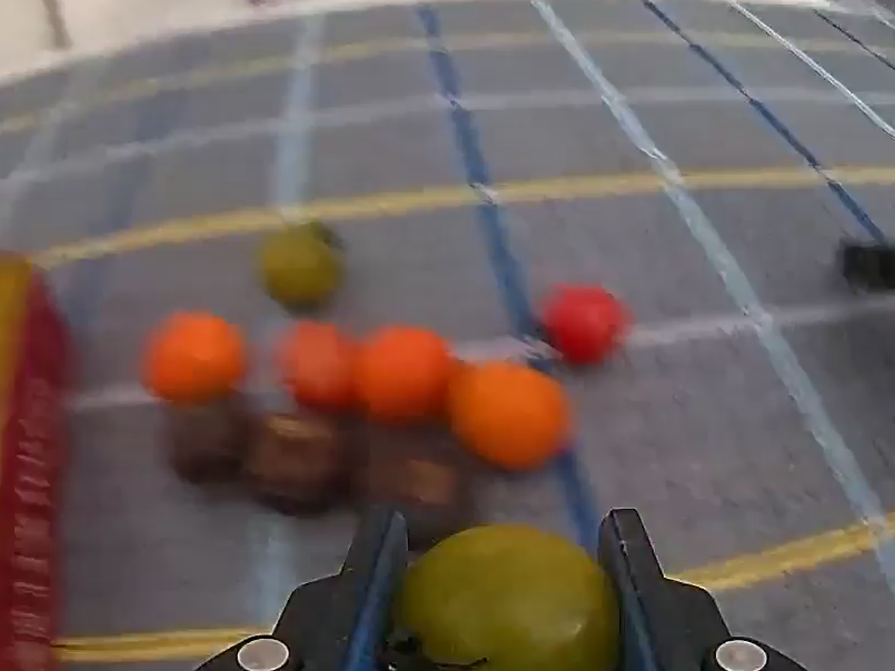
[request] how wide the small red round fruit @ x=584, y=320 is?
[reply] 3.2 cm
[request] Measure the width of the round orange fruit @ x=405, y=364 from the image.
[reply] 3.2 cm
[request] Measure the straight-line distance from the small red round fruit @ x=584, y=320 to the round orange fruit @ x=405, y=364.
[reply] 6.9 cm
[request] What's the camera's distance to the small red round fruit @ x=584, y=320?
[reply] 25.1 cm
